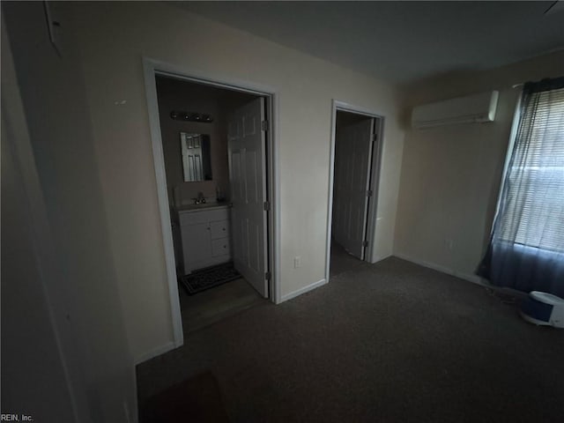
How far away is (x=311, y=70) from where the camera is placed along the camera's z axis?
1937 millimetres

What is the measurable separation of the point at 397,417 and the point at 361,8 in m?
2.48

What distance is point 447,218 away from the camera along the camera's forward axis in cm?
266

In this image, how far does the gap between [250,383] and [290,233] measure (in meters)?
1.23

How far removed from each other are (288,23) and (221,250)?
258cm

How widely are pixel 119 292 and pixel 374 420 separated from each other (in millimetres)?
1720

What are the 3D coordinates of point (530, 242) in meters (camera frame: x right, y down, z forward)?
(2.51, 0.32, 2.08)

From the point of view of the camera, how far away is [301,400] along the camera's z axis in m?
1.26

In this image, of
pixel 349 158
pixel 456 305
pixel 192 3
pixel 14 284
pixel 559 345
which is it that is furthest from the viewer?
pixel 349 158

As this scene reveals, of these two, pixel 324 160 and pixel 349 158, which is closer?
pixel 324 160

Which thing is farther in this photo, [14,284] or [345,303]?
[345,303]

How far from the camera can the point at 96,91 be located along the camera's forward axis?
45.5 inches

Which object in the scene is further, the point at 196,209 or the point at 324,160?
the point at 196,209

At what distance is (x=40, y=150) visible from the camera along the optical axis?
424mm

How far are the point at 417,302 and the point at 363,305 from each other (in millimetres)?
579

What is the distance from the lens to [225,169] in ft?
10.4

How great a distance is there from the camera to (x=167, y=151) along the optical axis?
2.74 meters

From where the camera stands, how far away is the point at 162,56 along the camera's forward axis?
51.6 inches

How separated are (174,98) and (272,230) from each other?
219 centimetres

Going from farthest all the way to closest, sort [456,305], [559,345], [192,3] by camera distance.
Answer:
1. [456,305]
2. [559,345]
3. [192,3]

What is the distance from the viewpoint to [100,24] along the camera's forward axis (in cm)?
113

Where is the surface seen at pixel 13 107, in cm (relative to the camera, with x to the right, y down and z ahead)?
(-42, -16, 32)

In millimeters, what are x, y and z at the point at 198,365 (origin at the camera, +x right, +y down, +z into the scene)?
(-602, 1111, 1492)
